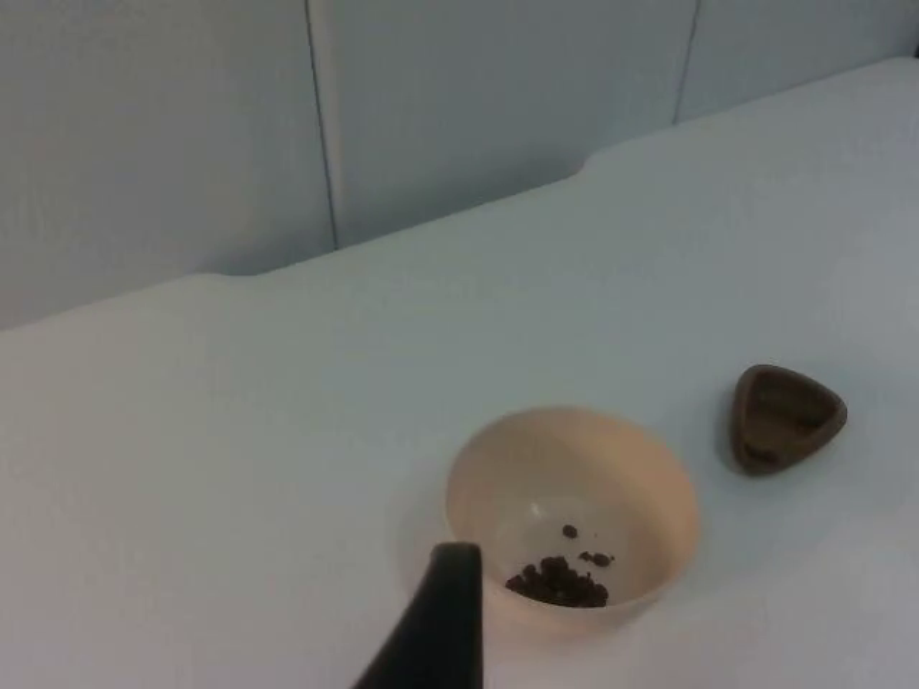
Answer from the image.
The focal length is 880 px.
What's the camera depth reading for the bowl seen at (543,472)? Somewhere near 22.4 inches.
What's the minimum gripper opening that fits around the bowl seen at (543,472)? It measures about 5.6 inches.
